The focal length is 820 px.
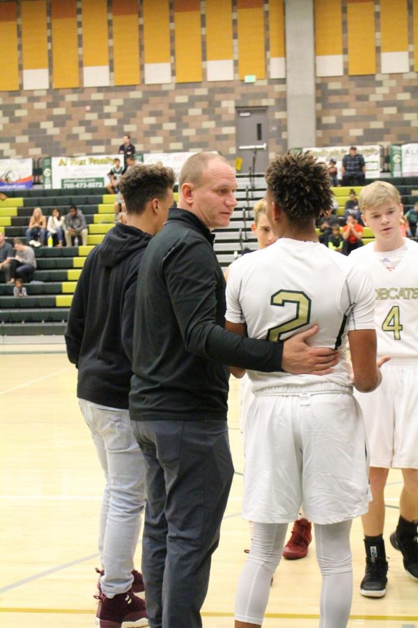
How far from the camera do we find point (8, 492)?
517 cm

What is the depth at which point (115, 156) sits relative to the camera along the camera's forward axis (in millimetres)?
20953

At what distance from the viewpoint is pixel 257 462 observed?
2443mm

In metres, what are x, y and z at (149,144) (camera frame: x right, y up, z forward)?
(-1.71, 4.88, 23.62)

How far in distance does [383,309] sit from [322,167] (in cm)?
115

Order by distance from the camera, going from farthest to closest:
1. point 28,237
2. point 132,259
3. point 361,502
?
1. point 28,237
2. point 132,259
3. point 361,502

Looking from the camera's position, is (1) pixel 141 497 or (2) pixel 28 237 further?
(2) pixel 28 237

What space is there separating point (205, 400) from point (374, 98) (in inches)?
863

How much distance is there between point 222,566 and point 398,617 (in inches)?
36.9

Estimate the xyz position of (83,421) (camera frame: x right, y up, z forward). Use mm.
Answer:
(-1155, -989, 7551)

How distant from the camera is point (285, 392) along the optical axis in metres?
2.42

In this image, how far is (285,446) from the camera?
2396mm

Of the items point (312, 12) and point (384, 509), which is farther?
point (312, 12)

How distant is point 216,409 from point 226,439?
11cm

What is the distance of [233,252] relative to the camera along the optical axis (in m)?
17.8

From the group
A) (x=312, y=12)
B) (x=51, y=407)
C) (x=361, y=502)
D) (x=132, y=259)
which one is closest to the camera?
(x=361, y=502)

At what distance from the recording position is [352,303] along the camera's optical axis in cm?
240

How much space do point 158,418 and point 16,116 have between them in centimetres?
2307

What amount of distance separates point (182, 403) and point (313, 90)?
21347 mm

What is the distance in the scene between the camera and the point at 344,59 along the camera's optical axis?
22.9 meters

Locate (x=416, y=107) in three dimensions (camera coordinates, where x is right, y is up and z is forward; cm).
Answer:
(579, 573, 2288)

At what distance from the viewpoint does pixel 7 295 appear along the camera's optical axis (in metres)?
17.0

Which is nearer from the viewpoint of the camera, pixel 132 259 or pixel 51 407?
pixel 132 259
